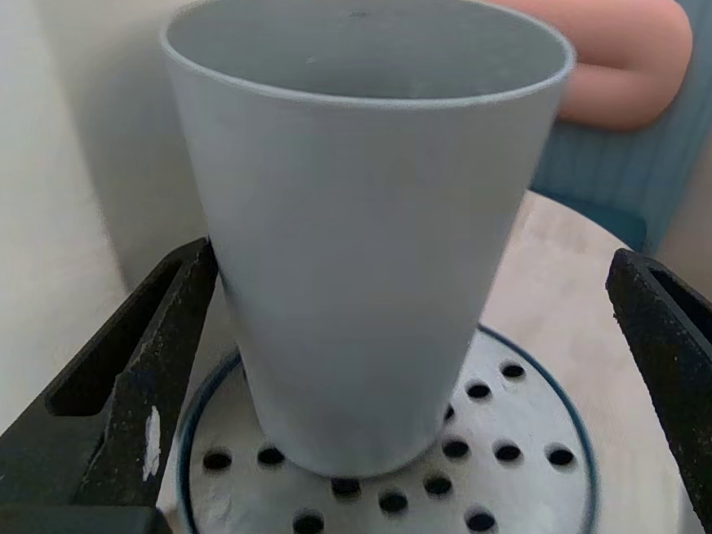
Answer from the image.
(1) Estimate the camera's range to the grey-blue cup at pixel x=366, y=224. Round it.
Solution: 10 centimeters
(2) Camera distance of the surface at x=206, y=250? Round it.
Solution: 13 centimeters
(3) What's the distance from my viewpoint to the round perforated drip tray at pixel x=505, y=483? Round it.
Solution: 16 centimeters
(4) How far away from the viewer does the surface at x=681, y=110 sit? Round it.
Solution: 88 centimeters
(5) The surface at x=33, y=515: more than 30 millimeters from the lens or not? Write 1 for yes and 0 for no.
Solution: 1
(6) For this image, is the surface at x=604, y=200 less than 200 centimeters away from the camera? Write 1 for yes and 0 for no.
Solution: 1
